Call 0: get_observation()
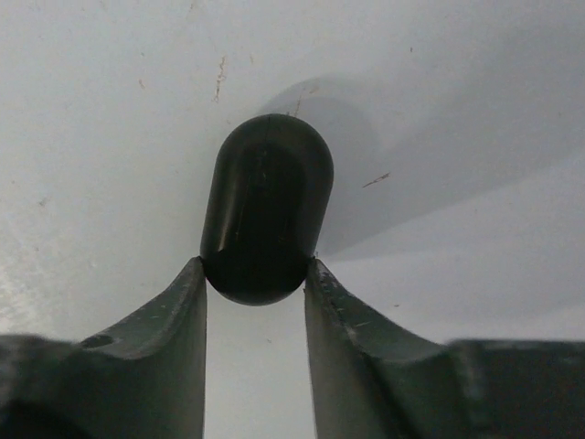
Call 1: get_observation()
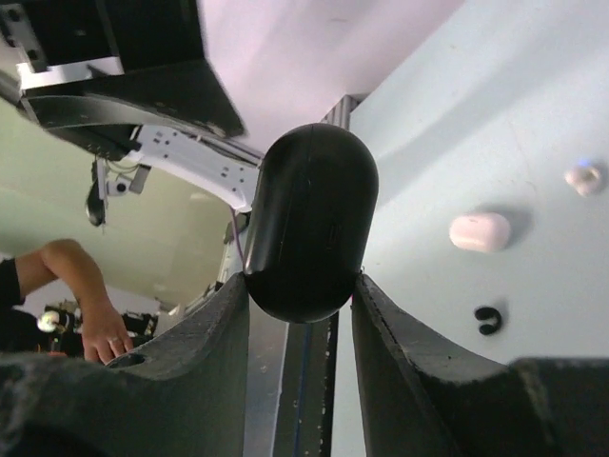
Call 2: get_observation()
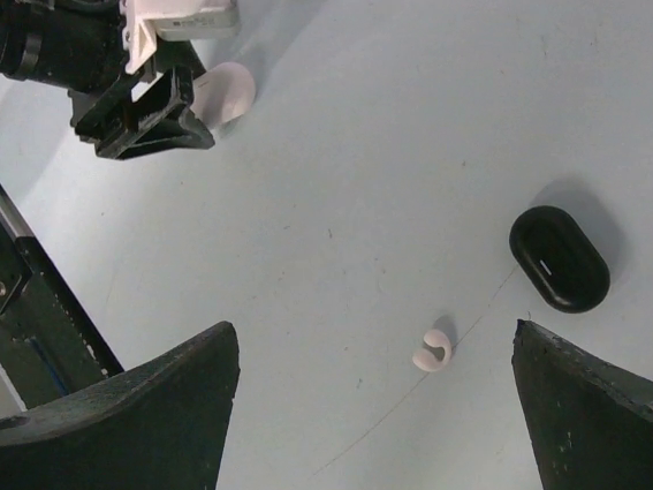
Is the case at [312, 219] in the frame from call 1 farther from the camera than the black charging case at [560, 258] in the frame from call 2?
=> Nope
